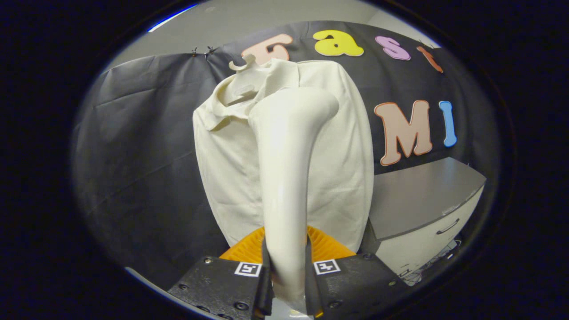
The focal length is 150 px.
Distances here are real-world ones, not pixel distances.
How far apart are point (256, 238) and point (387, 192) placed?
39.8cm

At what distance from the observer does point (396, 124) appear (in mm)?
404

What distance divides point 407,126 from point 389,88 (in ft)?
0.579

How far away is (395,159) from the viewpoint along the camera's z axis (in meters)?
0.467

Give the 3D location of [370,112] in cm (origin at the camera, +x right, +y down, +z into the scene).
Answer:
(29.0, -21.4, 41.5)

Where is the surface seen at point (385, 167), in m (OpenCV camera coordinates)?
(0.394, 0.007, 0.492)

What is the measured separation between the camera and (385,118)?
41.1 cm

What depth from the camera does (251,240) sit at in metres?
0.099

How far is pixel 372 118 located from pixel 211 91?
2.111ft

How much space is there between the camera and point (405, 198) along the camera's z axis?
283 mm

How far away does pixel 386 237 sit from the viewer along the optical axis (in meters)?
0.201

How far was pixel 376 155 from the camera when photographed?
1.579ft

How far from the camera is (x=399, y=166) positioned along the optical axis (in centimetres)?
47.7

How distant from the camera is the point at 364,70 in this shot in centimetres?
35.4

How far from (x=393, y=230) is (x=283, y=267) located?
0.262m

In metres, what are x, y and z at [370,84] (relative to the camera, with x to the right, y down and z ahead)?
(0.295, -0.330, 0.370)
